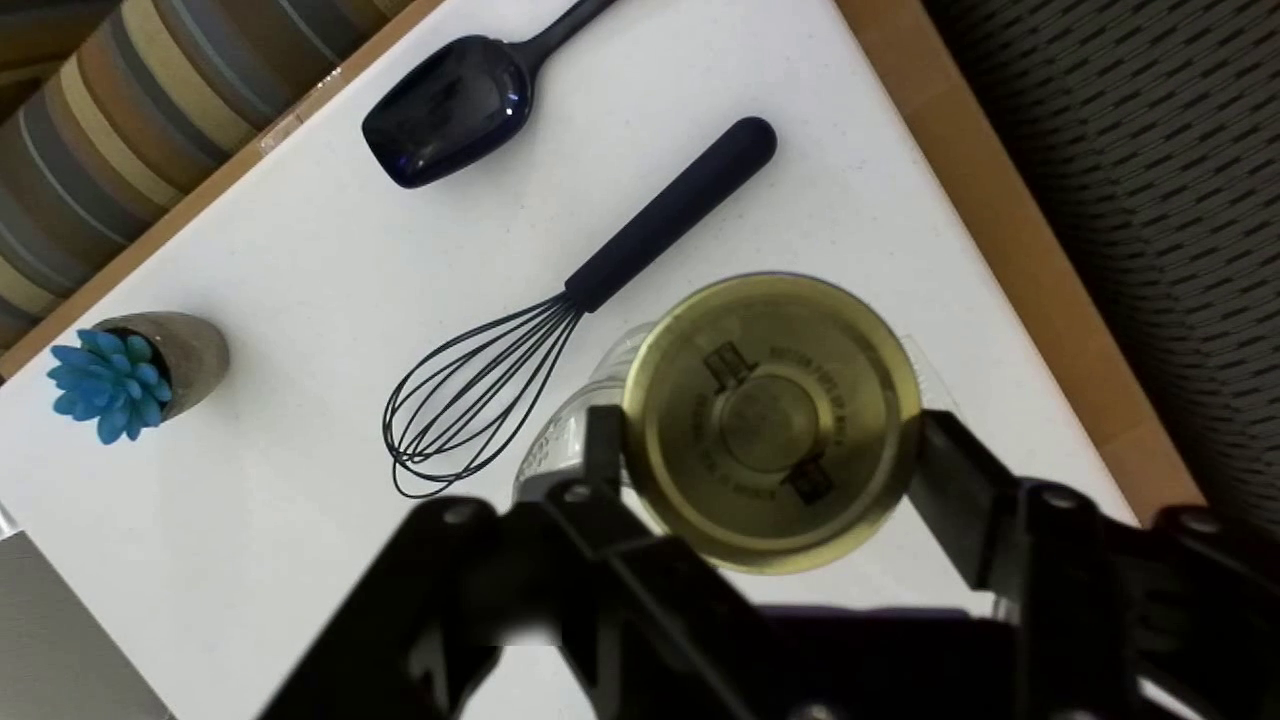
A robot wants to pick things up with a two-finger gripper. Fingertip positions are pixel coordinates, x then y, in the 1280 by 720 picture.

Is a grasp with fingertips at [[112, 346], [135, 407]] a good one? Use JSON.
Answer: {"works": false, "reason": "too_narrow"}

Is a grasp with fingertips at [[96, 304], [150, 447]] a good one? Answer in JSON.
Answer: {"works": true}

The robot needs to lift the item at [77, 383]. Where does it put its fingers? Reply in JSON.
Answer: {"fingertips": [[127, 297], [162, 447]]}

